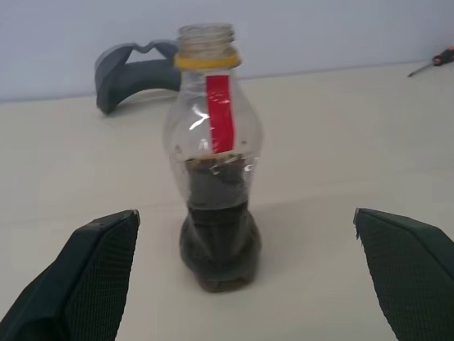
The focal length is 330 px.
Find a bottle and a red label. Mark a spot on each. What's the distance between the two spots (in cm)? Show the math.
Bottle: pixel (213, 128), depth ≈ 14.9 cm
Red label: pixel (218, 95), depth ≈ 14.5 cm
Difference across the image ≈ 1.4 cm
Depth difference = 14.9 − 14.5 = 0.4 cm
Straight-line distance = √(difference across the image² + depth difference²) = √(1.4² + 0.4²) = 1.5 cm
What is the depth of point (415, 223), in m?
0.080
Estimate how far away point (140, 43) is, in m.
0.570
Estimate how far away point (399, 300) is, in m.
0.079
